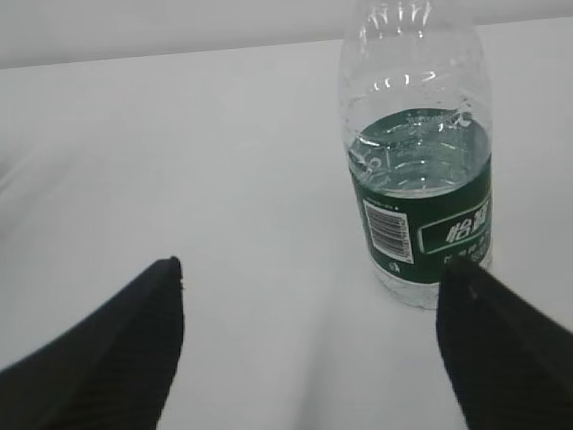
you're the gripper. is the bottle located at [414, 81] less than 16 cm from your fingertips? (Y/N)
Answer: Y
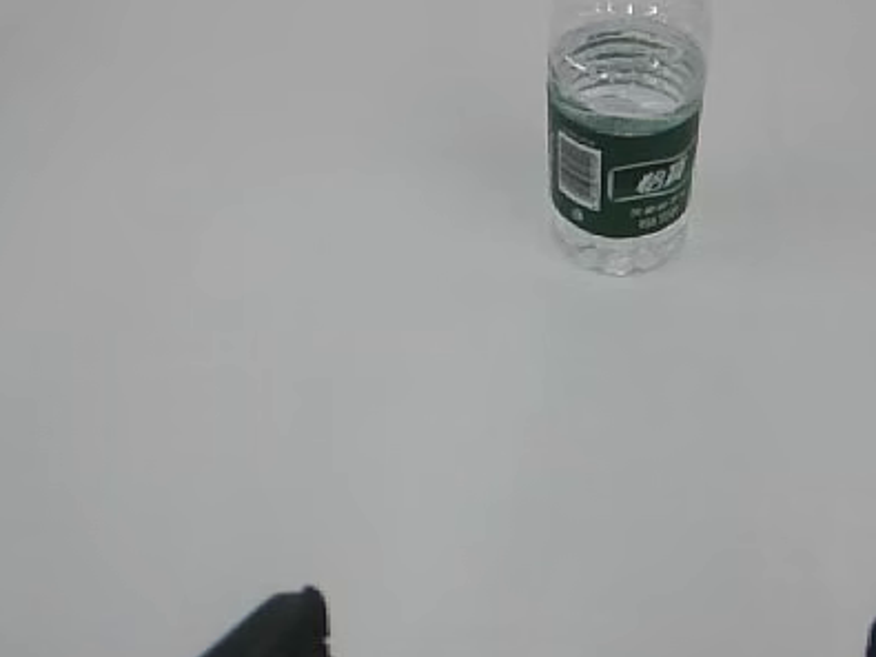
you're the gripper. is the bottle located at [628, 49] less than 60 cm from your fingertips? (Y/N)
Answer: Y
